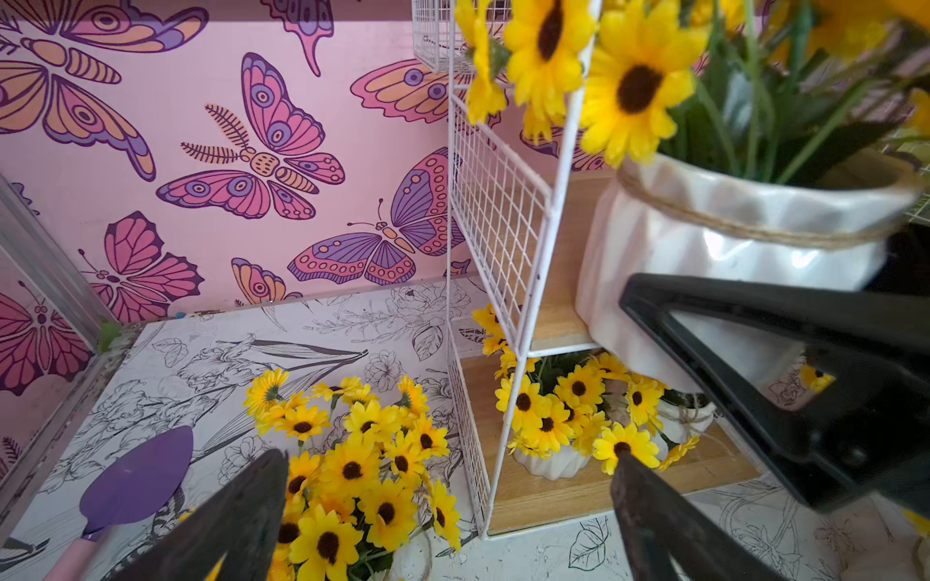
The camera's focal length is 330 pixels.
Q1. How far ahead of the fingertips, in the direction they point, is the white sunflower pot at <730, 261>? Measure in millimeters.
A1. Approx. 43 millimeters.

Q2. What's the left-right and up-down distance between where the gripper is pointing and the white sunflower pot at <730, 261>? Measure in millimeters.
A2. 98 millimeters right / 43 millimeters up.

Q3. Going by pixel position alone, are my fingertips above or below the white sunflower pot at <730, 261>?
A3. Below.

